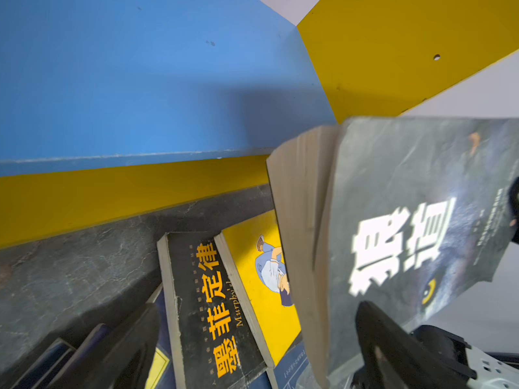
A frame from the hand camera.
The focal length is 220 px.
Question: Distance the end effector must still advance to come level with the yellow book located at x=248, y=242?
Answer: About 0.152 metres along the axis.

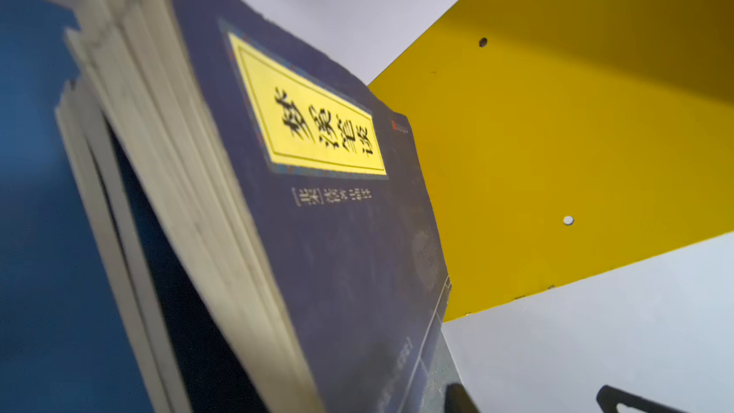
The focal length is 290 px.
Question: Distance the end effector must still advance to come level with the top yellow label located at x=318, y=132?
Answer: About 0.040 metres along the axis.

